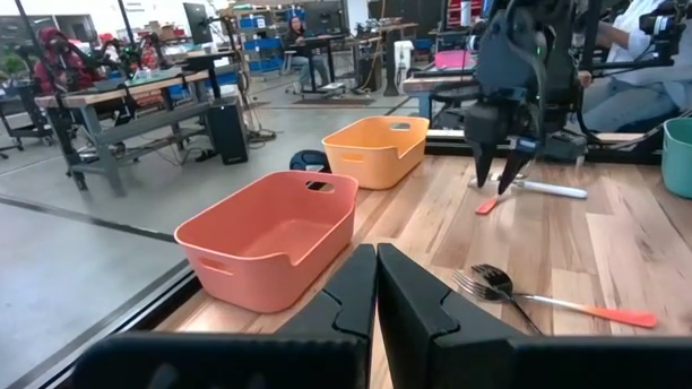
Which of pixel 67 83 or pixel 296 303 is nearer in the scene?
pixel 296 303

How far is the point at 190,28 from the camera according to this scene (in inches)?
162.32

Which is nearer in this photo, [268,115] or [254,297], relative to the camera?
[254,297]

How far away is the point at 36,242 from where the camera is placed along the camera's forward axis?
8.145 ft

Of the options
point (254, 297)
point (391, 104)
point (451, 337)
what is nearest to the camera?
point (451, 337)

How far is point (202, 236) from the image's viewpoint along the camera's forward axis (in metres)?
0.422

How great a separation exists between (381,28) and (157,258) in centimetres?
438.7

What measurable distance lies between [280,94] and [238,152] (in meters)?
2.715

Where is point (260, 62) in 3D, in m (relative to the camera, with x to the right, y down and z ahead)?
(-1.317, -2.030, 5.645)

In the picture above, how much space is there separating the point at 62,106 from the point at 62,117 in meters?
0.249

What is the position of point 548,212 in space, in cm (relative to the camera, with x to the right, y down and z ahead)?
(27.9, 2.4, 50.0)

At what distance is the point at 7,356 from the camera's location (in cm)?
155.4

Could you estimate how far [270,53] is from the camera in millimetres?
5576

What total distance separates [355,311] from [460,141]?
754mm

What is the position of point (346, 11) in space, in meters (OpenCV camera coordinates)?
(0.008, -2.594, 5.200)

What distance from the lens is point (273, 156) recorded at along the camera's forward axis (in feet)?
11.977

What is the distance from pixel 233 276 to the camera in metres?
0.338

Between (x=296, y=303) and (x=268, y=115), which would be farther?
(x=268, y=115)

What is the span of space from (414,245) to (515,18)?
0.904 feet

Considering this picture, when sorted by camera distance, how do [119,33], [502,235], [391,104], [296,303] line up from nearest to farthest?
1. [296,303]
2. [502,235]
3. [119,33]
4. [391,104]

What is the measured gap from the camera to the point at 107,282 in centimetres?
198.2

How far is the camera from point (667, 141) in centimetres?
49.9

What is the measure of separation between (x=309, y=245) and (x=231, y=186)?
271.6 centimetres
